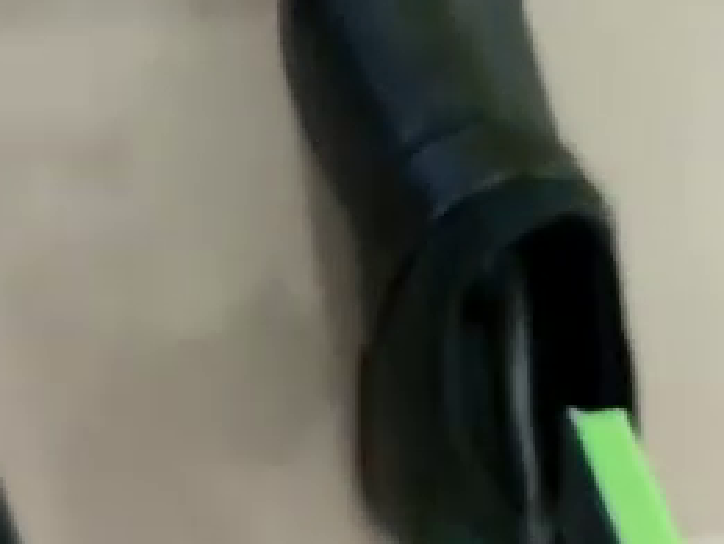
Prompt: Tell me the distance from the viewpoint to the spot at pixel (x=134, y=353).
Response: 32cm

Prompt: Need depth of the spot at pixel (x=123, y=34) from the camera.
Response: 32cm

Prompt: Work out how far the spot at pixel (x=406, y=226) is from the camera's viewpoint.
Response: 27cm

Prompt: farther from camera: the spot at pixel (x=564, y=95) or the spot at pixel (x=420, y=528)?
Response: The spot at pixel (x=564, y=95)

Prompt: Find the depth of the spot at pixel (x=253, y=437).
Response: 34cm

